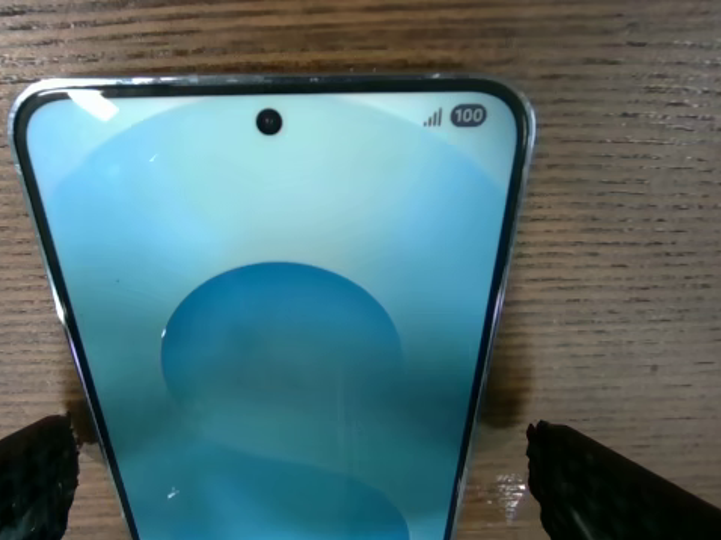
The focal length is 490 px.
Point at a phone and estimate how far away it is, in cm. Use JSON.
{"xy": [273, 213], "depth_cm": 7.7}
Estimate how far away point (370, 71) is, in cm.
7.2
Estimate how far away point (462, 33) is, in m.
0.070
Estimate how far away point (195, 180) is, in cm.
7.6
